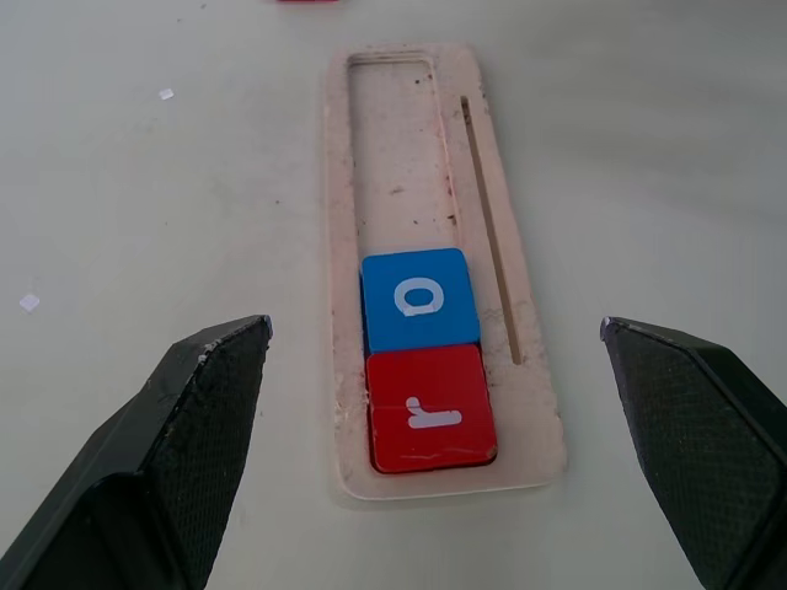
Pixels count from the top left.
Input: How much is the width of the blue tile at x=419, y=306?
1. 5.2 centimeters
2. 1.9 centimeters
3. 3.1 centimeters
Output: 3. 3.1 centimeters
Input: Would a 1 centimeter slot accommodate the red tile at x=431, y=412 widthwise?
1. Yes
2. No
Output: 2. No
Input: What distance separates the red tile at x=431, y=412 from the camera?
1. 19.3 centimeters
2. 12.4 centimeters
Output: 2. 12.4 centimeters
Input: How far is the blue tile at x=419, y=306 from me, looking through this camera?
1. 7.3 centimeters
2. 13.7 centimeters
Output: 2. 13.7 centimeters
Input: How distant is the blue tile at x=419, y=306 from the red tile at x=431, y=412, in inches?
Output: 1.2 inches
